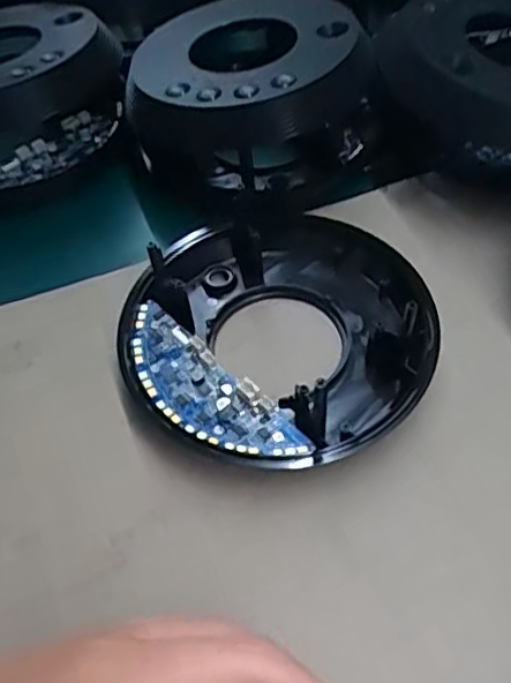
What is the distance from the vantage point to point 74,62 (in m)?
0.34

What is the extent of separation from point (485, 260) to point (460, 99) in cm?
8.5

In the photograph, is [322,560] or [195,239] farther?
[195,239]

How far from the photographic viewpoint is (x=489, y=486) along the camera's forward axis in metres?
0.25

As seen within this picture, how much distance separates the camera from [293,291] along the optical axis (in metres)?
0.31

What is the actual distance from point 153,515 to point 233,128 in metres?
0.18

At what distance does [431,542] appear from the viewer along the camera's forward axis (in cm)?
23.9

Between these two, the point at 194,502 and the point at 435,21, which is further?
the point at 435,21

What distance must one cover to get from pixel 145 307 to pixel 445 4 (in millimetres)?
216

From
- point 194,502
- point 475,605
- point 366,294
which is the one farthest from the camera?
point 366,294

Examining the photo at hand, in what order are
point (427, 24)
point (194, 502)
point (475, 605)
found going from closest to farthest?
point (475, 605), point (194, 502), point (427, 24)

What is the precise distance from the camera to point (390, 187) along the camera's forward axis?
0.35 meters

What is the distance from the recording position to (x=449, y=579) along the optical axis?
23.2 cm

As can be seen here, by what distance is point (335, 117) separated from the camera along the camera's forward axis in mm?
338

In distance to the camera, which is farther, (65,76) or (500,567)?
(65,76)

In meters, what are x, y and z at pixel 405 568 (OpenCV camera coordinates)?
(0.052, 0.079, 0.235)

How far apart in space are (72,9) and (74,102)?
5.0 centimetres

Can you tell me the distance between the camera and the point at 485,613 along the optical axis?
225 mm

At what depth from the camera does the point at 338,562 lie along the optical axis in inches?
9.34

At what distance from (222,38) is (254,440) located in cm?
22.5

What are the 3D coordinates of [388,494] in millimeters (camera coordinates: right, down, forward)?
(48, 56, 248)

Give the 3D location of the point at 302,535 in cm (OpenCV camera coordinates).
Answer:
(1.7, 6.9, 24.2)

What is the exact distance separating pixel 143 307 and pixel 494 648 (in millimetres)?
188
